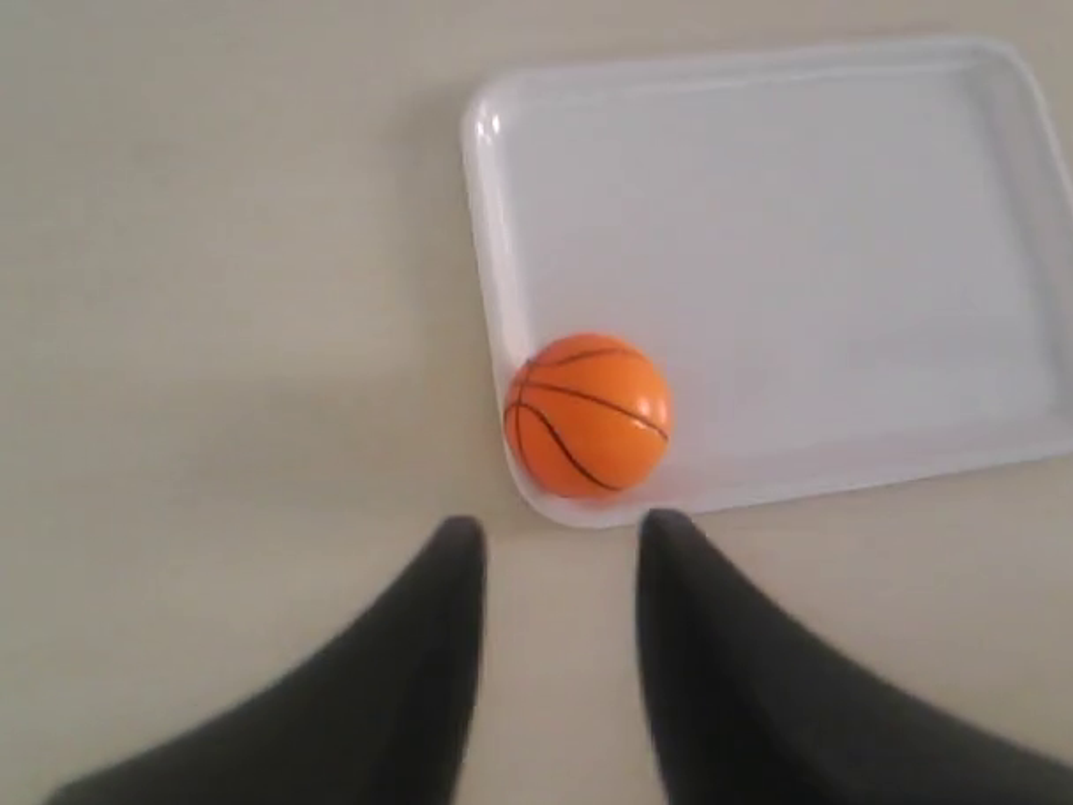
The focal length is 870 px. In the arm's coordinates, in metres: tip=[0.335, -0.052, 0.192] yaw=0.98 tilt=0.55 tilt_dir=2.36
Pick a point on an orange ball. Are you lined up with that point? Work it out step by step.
Orange ball: pixel (588, 415)
Going straight down, the gripper lands at: (500, 571)
Offset right in the picture ≈ 0.025 m
Offset up in the picture ≈ 0.051 m
Picture right, in the arm's axes = (cos(yaw), sin(yaw)) = (cos(0.98), sin(0.98)) = (0.557, 0.830)
Picture up, in the arm's axes = (-sin(yaw), cos(yaw)) = (-0.830, 0.557)
Move = offset right × picture right + offset up × picture up = 0.025 × (0.557, 0.830) + 0.051 × (-0.830, 0.557) = (-0.028, 0.049) m
Goal = tip + move = (0.335, -0.052) + (-0.028, 0.049) = (0.307, -0.003) m
Distance to move = √((-0.028)² + 0.049²) = 0.056 m
Lined up (within 0.02 m)? 0.056 ≥ 0.02, so no
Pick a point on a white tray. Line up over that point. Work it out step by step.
White tray: pixel (847, 230)
Going straight down, the gripper lands at: (500, 571)
Offset right in the picture ≈ 0.146 m
Offset up in the picture ≈ 0.141 m
Picture right, in the arm's axes = (cos(yaw), sin(yaw)) = (cos(0.98), sin(0.98)) = (0.557, 0.830)
Picture up, in the arm's axes = (-sin(yaw), cos(yaw)) = (-0.830, 0.557)
Move = offset right × picture right + offset up × picture up = 0.146 × (0.557, 0.830) + 0.141 × (-0.830, 0.557) = (-0.036, 0.200) m
Goal = tip + move = (0.335, -0.052) + (-0.036, 0.200) = (0.299, 0.148) m
Distance to move = √((-0.036)² + 0.200²) = 0.203 m
Lined up before the move (within 0.02 m)? 0.203 ≥ 0.02, so no
